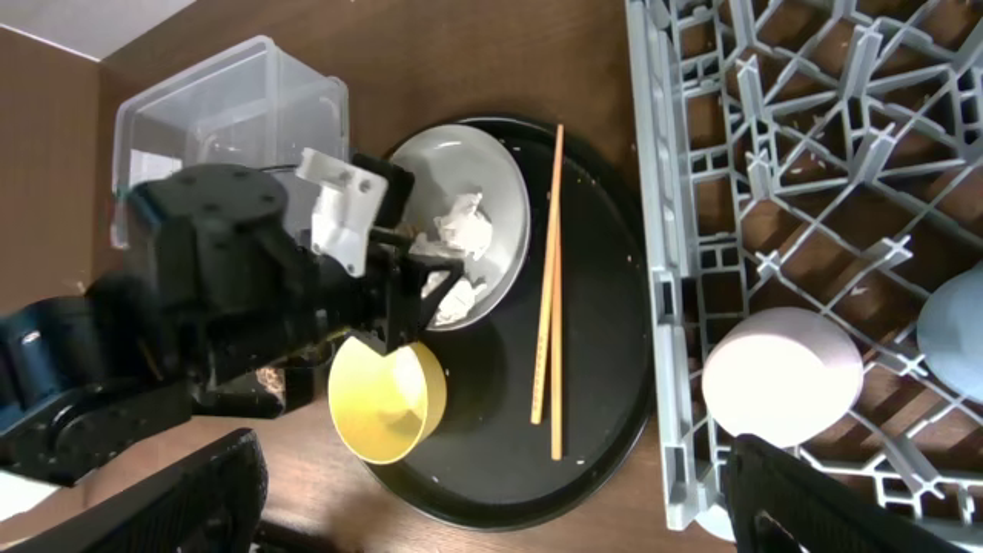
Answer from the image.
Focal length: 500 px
(1) How far ahead of your fingertips is the dishwasher rack at [799, 185], counting only the way the gripper faces?
A: 12 centimeters
B: 24 centimeters
C: 98 centimeters
D: 48 centimeters
Solution: B: 24 centimeters
(2) How far is the dishwasher rack at [799, 185] laterally from where the fingertips are?
A: left: 20 centimeters
B: right: 20 centimeters
Solution: B: right: 20 centimeters
